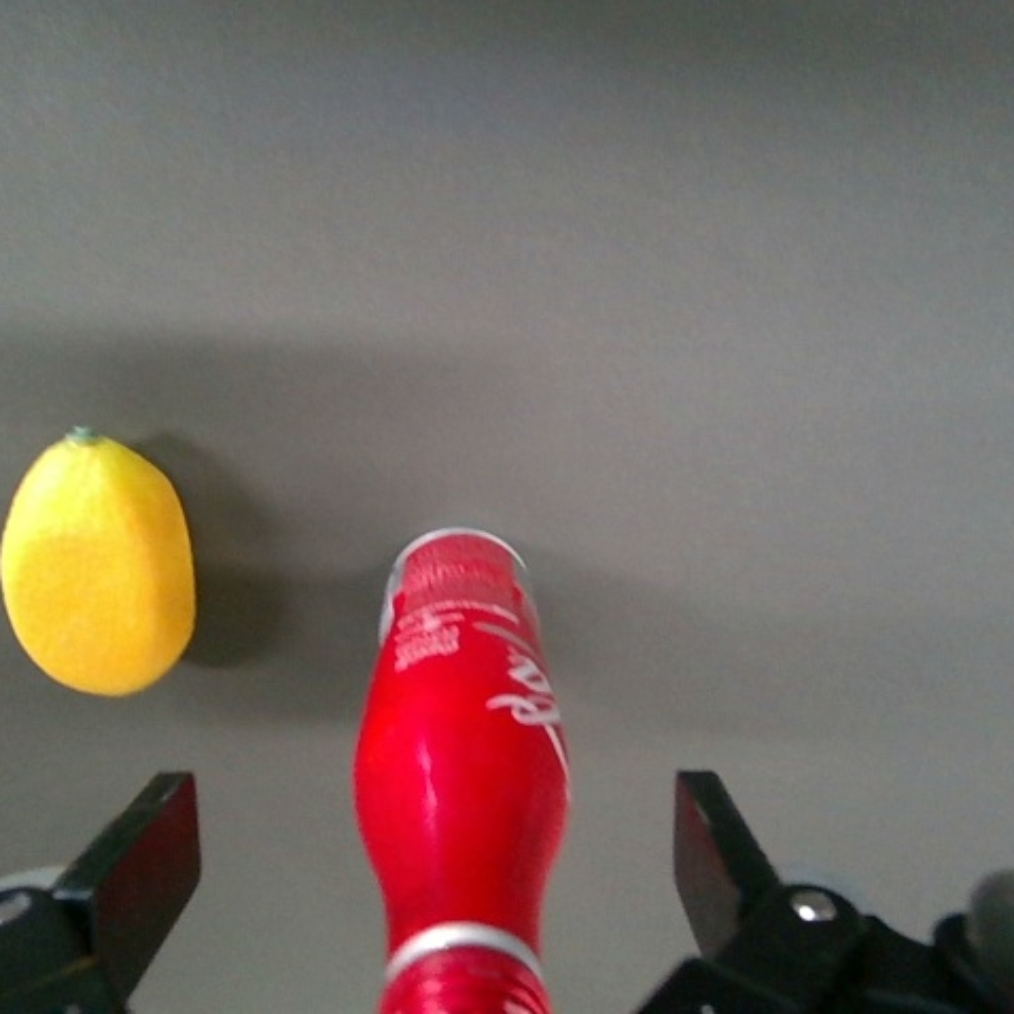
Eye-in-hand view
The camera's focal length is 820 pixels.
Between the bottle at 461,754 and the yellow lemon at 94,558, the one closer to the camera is the bottle.
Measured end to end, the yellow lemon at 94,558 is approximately 7 centimetres.
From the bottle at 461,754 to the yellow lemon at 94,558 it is 13 centimetres.
